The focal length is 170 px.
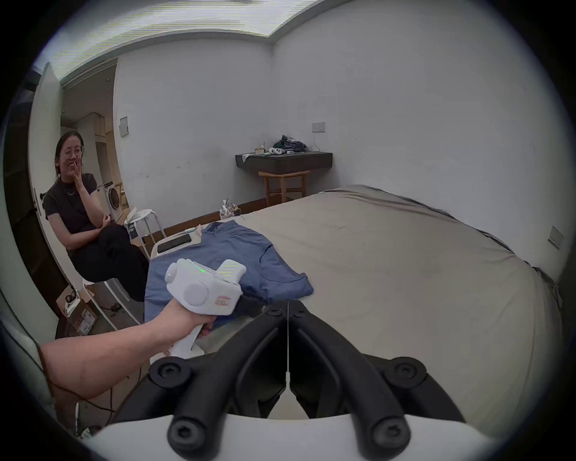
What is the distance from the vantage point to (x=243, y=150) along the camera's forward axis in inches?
72.28

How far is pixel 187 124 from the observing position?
4.506ft

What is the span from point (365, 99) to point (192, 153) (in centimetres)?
173.0

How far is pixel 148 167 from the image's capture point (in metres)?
1.316

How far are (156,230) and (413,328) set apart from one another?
227.7 cm

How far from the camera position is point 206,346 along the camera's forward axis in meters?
0.276

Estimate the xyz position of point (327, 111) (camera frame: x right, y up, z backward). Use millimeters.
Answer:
(354, 1084, -1272)

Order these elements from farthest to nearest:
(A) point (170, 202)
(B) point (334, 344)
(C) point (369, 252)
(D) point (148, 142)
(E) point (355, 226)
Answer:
(A) point (170, 202)
(D) point (148, 142)
(E) point (355, 226)
(C) point (369, 252)
(B) point (334, 344)

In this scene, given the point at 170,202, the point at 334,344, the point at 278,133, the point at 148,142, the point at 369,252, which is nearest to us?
the point at 334,344

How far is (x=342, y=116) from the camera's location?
1.180 meters

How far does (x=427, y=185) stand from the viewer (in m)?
0.849

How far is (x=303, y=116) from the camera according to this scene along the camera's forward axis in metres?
1.524

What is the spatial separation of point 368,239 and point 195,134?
1.882 m

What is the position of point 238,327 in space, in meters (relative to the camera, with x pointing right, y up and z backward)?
(-0.108, -0.210, -0.325)

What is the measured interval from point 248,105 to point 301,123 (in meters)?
0.690

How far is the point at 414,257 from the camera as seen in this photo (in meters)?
0.492

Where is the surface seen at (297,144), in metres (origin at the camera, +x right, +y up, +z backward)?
(0.091, 0.859, -1.549)

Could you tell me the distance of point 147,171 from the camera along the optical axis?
132.4cm

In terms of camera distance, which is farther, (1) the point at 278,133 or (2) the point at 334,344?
(1) the point at 278,133

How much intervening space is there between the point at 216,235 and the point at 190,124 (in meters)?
1.545

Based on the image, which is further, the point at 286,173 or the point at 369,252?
the point at 286,173

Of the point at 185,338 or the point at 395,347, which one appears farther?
the point at 395,347

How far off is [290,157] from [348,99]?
712mm
